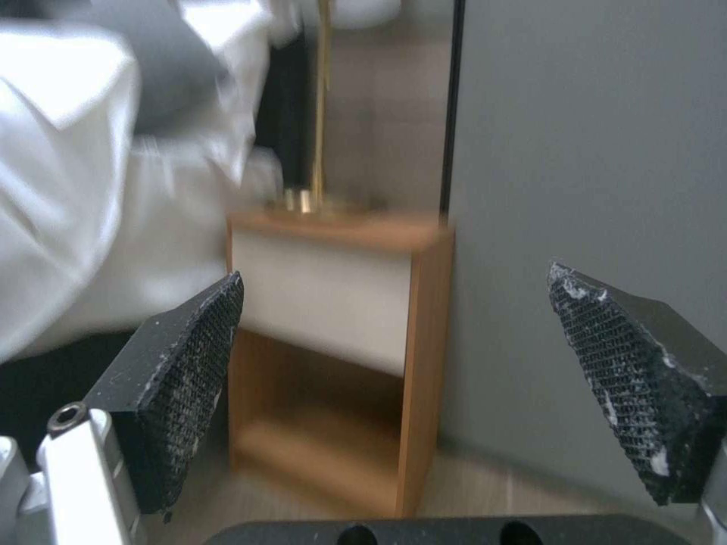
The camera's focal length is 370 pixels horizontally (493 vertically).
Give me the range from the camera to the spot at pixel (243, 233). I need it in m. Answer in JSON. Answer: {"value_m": 0.703}
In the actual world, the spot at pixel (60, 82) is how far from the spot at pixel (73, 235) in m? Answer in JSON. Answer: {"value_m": 0.135}
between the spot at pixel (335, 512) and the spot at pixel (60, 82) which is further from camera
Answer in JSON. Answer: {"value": "spot at pixel (335, 512)"}
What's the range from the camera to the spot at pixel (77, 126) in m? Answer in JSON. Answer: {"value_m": 0.434}
